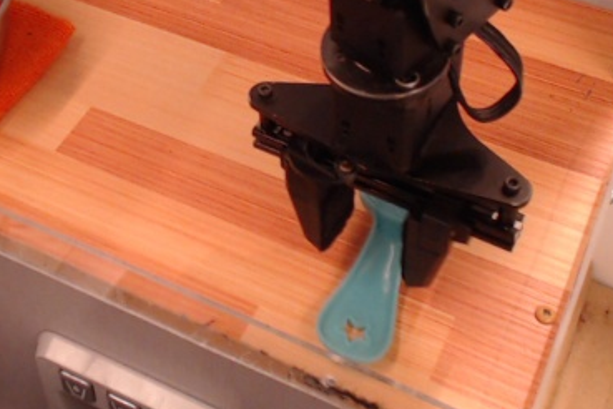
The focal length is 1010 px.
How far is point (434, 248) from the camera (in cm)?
35.0
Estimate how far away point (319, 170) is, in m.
0.361
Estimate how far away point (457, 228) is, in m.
0.351
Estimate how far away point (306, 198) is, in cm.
37.2
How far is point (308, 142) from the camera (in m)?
0.362
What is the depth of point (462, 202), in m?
0.341
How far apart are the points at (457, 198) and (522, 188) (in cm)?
2.3
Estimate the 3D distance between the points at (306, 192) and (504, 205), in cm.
7.5
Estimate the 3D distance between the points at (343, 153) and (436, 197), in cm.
3.5
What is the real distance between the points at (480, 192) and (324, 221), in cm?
7.4
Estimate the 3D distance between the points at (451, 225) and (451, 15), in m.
0.088
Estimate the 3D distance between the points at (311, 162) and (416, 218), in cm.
4.2
